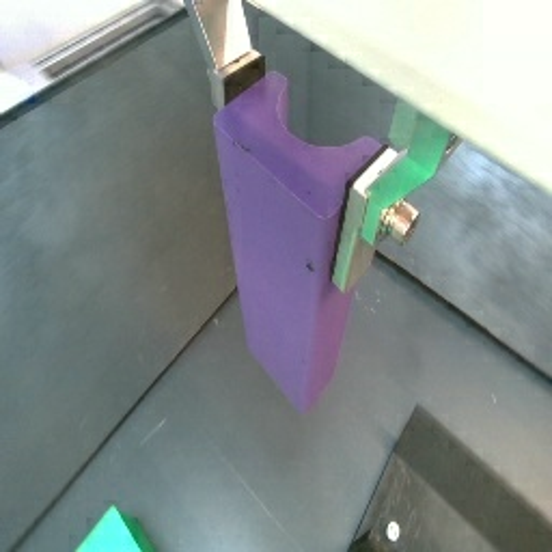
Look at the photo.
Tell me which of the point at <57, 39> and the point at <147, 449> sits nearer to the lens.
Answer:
point at <147, 449>
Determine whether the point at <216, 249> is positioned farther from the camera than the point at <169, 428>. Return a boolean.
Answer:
True
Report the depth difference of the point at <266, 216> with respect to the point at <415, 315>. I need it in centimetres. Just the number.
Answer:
-22.9
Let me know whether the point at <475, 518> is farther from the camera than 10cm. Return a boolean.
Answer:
True
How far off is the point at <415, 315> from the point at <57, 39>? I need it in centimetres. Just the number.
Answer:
75.4
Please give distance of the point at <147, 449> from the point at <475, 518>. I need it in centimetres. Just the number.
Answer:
28.7
